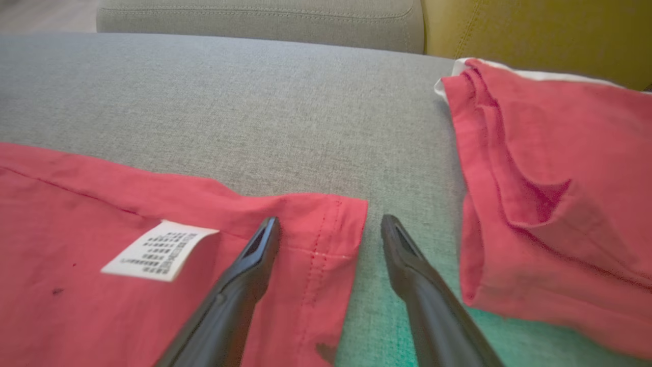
Pixel <378, 140> and the care label located at <161, 249>: which of them is farther from the lens?
pixel <378, 140>
From where this photo was taken, how far away is pixel <348, 158>? Answer in mm. No need to be exact.
138 millimeters
I'd like the distance from the camera to pixel <169, 129>. Answer in mm. No need to be exact.
147 millimeters
Depth of pixel <196, 78> from the viewer? Answer in mm. No need to be exact.
181 millimeters
How far does pixel <420, 16> lie from the point of view of this shot? Answer in mm. No need to be exact.
387 millimeters
Find the distance between pixel <271, 139> and the camera. Answer in mm. No need to be exact.
144 millimeters
How far is pixel <242, 53> from me, looking through this camera? Answer in mm. No need to be exact.
208 millimeters
How far is pixel <196, 78> away from the care label located at <161, 249>? Answer in mm. No need to be exact.
148 millimeters
